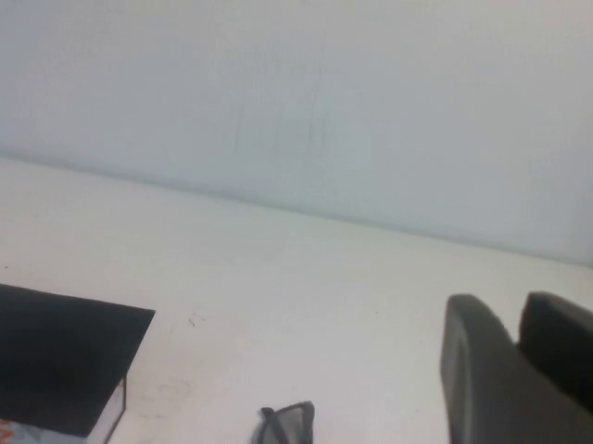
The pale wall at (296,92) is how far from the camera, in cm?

72.7 centimeters.

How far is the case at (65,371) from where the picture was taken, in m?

0.418 meters.

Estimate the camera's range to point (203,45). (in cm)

71.3 centimeters.

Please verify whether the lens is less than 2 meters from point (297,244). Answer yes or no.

Yes.

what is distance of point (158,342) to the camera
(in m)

0.530 meters.

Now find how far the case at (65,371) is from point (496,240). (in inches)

23.6 inches.

